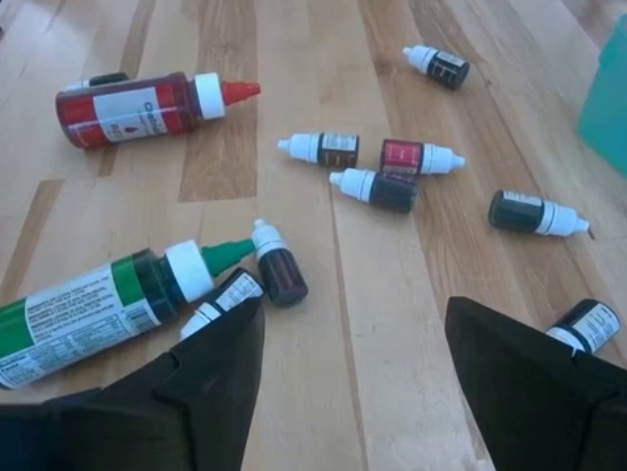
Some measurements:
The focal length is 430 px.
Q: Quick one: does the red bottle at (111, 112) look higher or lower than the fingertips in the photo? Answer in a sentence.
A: In the photo, the red bottle at (111, 112) appears higher than the fingertips.
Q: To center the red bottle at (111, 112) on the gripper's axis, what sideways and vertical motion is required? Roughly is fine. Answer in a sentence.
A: The in-plane displacement from the gripper axis to the red bottle at (111, 112) amounts to 13 centimeters to the left and 4 centimeters up.
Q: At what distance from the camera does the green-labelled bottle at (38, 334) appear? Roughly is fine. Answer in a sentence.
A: The camera is separated from the green-labelled bottle at (38, 334) by 17 centimeters.
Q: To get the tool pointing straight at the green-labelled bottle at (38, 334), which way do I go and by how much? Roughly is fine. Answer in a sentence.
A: Lining up the fingers on the green-labelled bottle at (38, 334) means moving them 12 centimeters to the left and 4 centimeters down.
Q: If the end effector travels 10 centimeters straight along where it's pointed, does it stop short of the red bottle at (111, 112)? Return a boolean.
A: True
